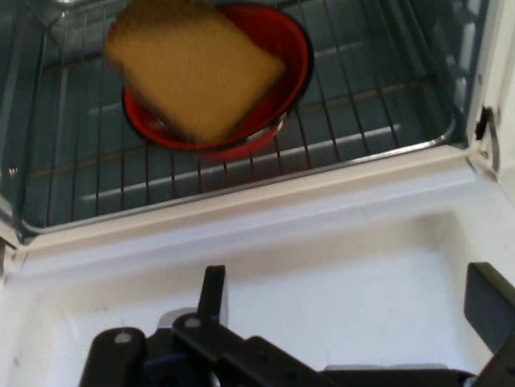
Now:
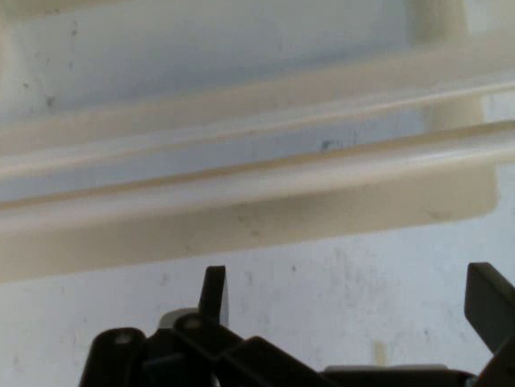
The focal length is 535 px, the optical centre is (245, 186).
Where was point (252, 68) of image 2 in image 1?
hidden
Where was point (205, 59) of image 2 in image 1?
hidden
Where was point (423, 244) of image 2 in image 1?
out of view
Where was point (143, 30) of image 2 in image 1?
hidden
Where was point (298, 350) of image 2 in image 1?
out of view
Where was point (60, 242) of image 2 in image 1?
out of view
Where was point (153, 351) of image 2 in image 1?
on the gripper
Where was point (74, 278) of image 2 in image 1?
out of view
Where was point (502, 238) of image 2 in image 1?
out of view
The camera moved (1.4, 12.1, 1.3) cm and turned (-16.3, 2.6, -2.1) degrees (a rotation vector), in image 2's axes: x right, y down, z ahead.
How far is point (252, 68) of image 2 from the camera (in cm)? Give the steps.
In image 1: hidden, so can't triangulate
Estimated depth: about 41.2 cm
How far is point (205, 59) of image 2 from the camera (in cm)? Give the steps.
In image 1: hidden, so can't triangulate
Estimated depth: about 42.3 cm
